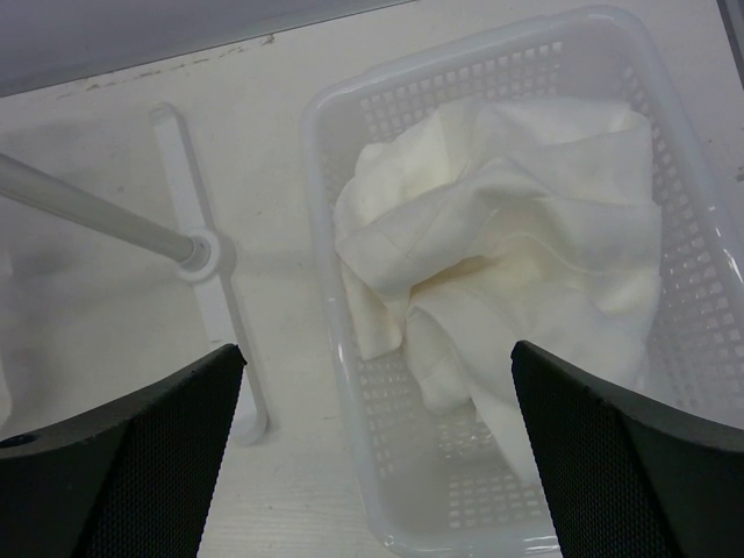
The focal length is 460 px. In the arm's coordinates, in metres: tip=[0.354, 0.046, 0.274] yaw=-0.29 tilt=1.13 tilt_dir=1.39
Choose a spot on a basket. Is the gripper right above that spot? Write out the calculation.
Basket: pixel (443, 494)
Going straight down, the gripper lands at: (435, 371)
Error right in the image ≈ 0.001 m
Error up in the image ≈ -0.087 m
Image right, in the arm's axes = (cos(yaw), sin(yaw)) = (cos(-0.29), sin(-0.29)) = (0.958, -0.286)
Image up, in the arm's axes = (-sin(yaw), cos(yaw)) = (0.286, 0.958)
Move = error right × image right + error up × image up = 0.001 × (0.958, -0.286) + (-0.087) × (0.286, 0.958) = (-0.024, -0.084) m
Goal = tip + move = (0.354, 0.046) + (-0.024, -0.084) = (0.330, -0.038) m
Length of the move = √((-0.024)² + (-0.084)²) = 0.087 m
Lined up (within 0.02 m)? 0.087 ≥ 0.02, so no
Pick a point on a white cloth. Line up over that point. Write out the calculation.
White cloth: pixel (496, 227)
Going straight down, the gripper lands at: (435, 371)
Error right in the image ≈ 0.046 m
Error up in the image ≈ 0.090 m
Image right, in the arm's axes = (cos(yaw), sin(yaw)) = (cos(-0.29), sin(-0.29)) = (0.958, -0.286)
Image up, in the arm's axes = (-sin(yaw), cos(yaw)) = (0.286, 0.958)
Move = error right × image right + error up × image up = 0.046 × (0.958, -0.286) + 0.090 × (0.286, 0.958) = (0.070, 0.073) m
Goal = tip + move = (0.354, 0.046) + (0.070, 0.073) = (0.424, 0.119) m
Length of the move = √(0.070² + 0.073²) = 0.101 m
Lined up already (within 0.02 m)? 0.101 ≥ 0.02, so no
